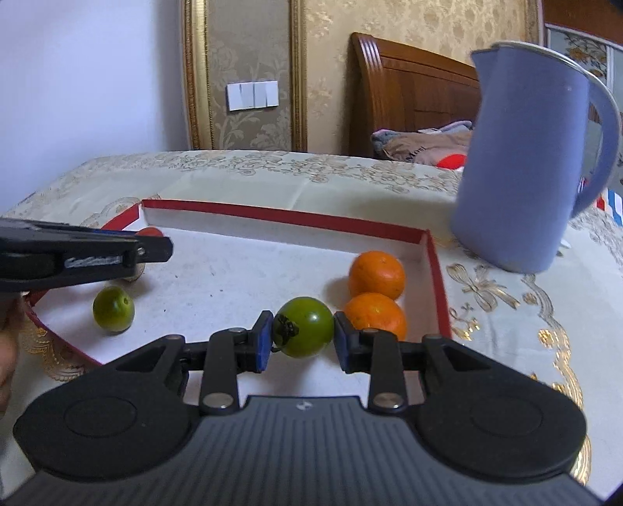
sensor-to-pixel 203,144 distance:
85.1 cm
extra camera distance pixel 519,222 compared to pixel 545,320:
4.4 cm
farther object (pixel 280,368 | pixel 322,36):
Pixel 322,36
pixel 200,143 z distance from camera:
84.3 cm
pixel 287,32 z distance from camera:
79.3 cm
